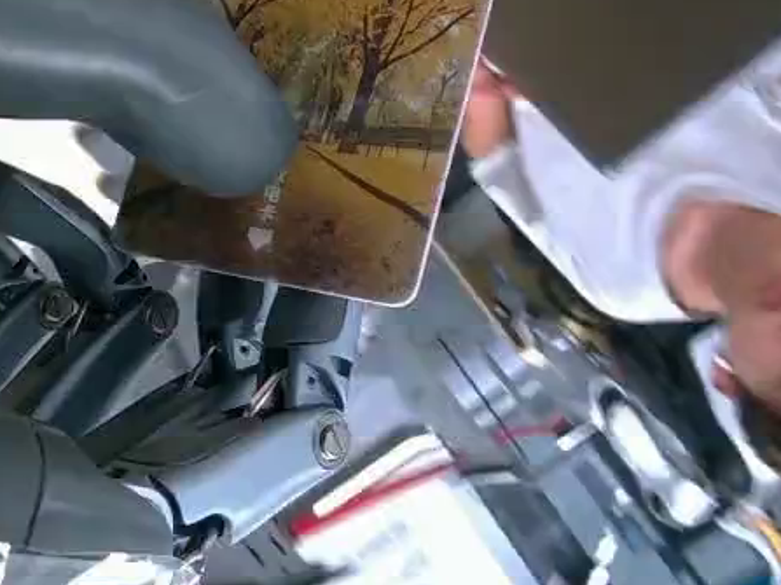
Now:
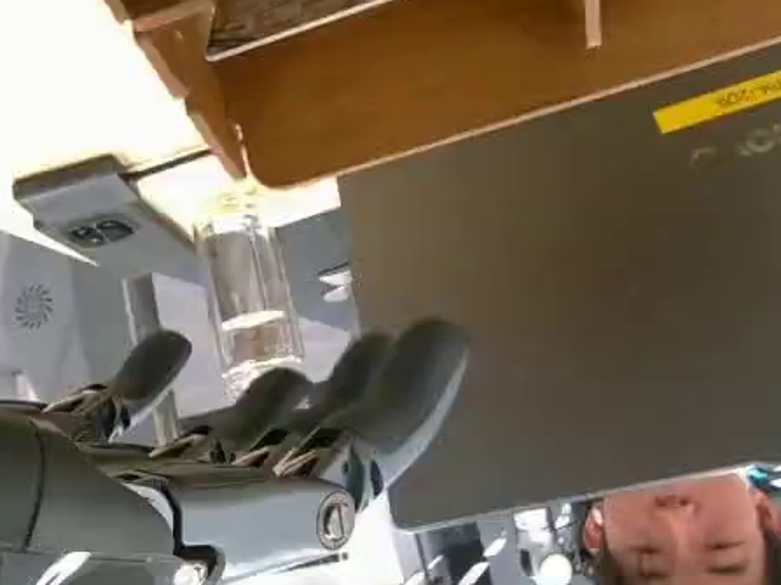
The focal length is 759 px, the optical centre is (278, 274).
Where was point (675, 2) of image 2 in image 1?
out of view
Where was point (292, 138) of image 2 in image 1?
out of view
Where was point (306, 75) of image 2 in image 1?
out of view
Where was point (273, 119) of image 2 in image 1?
out of view
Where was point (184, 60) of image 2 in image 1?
out of view
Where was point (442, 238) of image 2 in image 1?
out of view
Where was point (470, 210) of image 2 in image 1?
out of view
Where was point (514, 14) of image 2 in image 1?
out of view
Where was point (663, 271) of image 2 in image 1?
out of view
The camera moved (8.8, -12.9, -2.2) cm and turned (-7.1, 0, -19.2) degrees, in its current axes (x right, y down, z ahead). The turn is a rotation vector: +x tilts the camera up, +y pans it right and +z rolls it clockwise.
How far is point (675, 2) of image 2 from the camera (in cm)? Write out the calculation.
Same point in image 1: out of view, so can't triangulate
Depth by eye ≈ 19.2 cm
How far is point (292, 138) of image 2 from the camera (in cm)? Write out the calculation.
Same point in image 1: out of view, so can't triangulate
Depth by eye ≈ 21.6 cm
